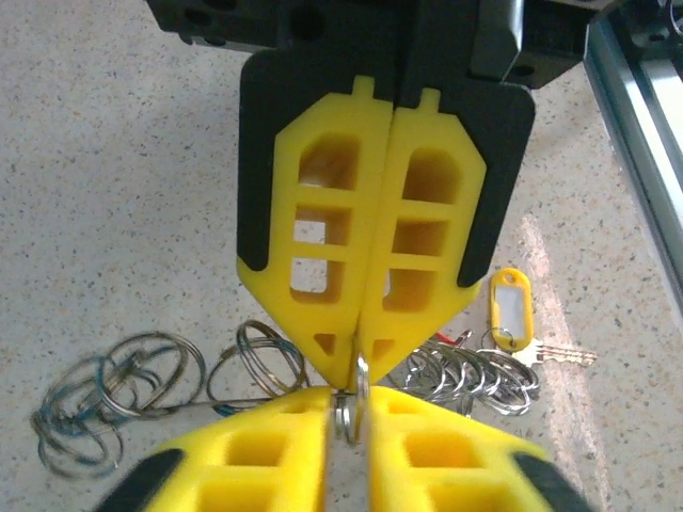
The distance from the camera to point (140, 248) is 10.5 inches.
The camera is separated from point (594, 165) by 10.5 inches.
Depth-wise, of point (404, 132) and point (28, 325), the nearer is point (404, 132).
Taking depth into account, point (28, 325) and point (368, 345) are 10.1 inches apart.
